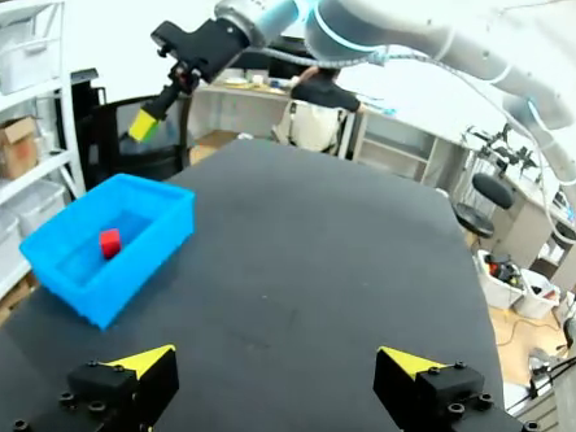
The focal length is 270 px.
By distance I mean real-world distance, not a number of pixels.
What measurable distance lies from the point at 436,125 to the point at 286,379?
9.732ft

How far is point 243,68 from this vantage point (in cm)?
283.2

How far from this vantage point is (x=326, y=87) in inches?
74.21

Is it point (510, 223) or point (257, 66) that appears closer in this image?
point (510, 223)

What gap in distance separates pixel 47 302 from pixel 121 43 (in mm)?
2172

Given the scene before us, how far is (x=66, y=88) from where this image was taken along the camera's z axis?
3.006ft

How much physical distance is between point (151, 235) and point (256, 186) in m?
0.32

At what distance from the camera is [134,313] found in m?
0.27

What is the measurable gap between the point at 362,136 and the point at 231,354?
8.610 feet

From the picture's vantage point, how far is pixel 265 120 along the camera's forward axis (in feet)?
10.29

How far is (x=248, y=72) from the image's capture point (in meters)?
2.97

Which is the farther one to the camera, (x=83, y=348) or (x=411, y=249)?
(x=411, y=249)

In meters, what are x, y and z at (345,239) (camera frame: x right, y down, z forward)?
(0.102, 0.040, 0.474)

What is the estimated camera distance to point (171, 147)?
1.17 meters

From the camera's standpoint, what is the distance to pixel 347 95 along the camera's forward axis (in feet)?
6.41

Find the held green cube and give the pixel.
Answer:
[151, 132]

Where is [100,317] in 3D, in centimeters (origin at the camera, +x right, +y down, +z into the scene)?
(-20.8, 10.6, 23.6)

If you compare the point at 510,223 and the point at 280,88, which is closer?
the point at 510,223

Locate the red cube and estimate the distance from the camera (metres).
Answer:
(110, 243), 0.325 metres
